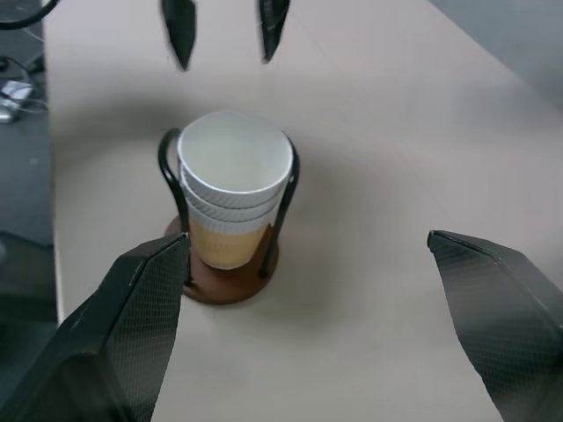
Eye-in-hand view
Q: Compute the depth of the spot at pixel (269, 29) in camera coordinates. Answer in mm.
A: 205 millimetres
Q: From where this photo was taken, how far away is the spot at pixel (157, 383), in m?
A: 0.07 metres
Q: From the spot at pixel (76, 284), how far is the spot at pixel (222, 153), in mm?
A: 181 millimetres
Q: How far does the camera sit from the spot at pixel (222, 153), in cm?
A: 20 centimetres
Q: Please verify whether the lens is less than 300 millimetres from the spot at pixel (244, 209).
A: yep
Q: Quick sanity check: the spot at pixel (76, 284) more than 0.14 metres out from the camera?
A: yep
